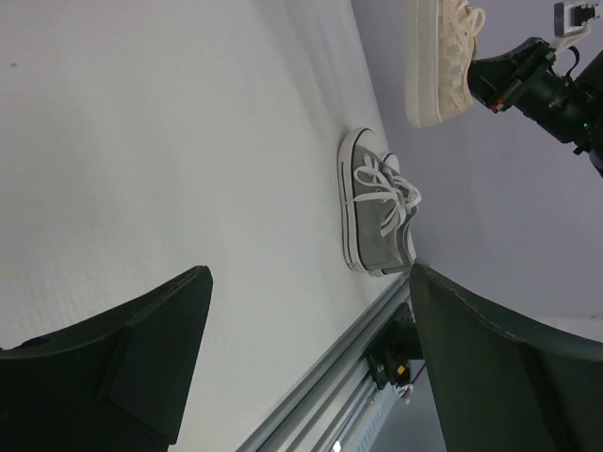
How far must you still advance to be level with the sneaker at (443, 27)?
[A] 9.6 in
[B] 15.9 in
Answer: B
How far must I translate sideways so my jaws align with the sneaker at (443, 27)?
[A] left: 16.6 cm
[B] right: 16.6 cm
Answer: B
